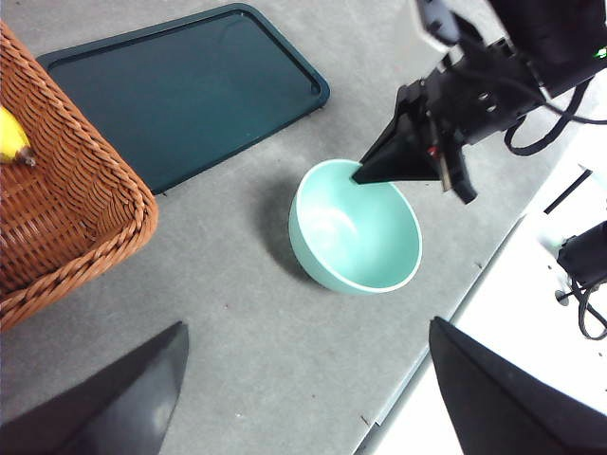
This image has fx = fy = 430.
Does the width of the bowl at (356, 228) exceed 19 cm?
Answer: No.
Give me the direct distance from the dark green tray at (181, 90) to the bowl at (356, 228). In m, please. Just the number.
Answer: 0.219
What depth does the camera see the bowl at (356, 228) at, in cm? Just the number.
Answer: 41.5
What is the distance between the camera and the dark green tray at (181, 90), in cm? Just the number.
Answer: 42.5
